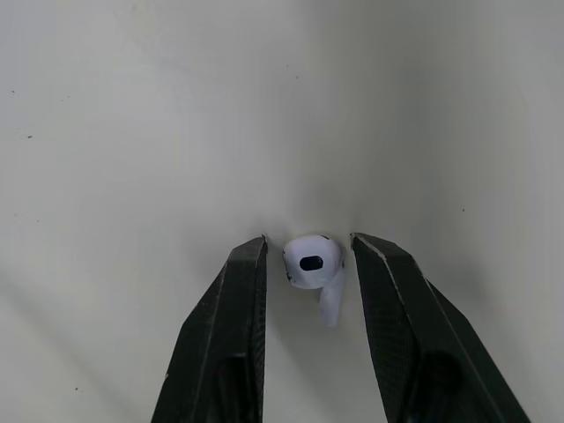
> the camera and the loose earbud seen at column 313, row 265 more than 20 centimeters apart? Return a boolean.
false
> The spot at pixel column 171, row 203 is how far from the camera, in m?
0.097 meters
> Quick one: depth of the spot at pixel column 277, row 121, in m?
0.090 meters
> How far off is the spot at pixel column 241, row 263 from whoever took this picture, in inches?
3.0 inches
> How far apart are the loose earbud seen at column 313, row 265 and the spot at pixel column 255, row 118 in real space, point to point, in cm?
4.4 centimeters
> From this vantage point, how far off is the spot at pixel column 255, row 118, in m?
0.090 meters
